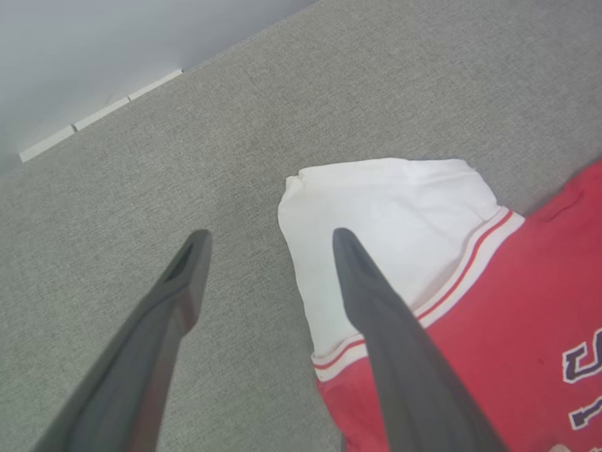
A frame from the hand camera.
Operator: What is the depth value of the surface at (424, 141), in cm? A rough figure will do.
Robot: 23 cm.
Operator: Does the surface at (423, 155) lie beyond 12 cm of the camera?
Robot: Yes.
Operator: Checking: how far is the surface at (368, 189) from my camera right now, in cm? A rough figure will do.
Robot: 22 cm.
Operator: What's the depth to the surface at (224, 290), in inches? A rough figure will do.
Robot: 8 in.
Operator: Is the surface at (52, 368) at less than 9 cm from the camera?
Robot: No.
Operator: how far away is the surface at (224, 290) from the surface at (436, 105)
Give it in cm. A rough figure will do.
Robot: 21 cm.
